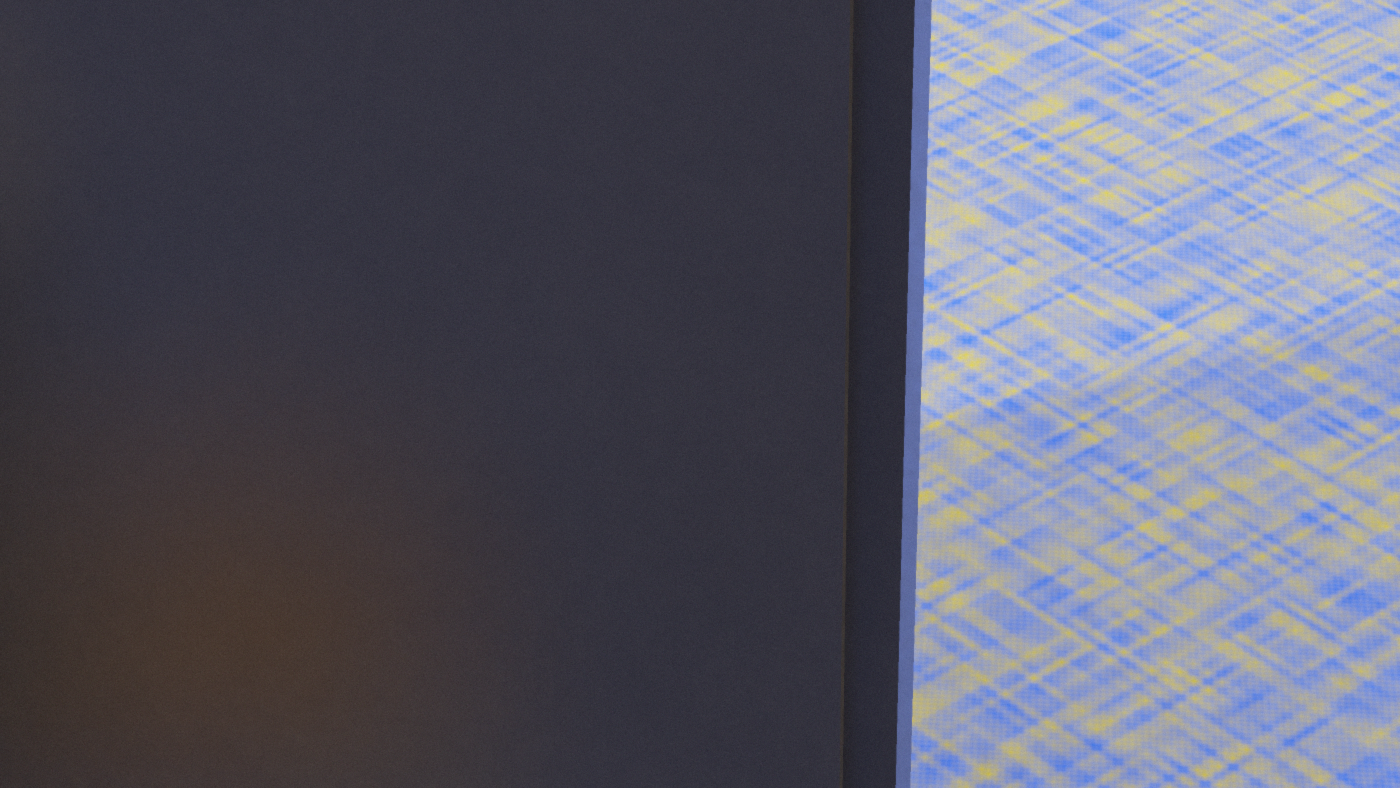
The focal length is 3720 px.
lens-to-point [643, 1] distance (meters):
0.439
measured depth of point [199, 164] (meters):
0.456
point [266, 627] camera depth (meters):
0.496
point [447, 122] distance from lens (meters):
0.450
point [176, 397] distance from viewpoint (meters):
0.476
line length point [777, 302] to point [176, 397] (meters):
0.079
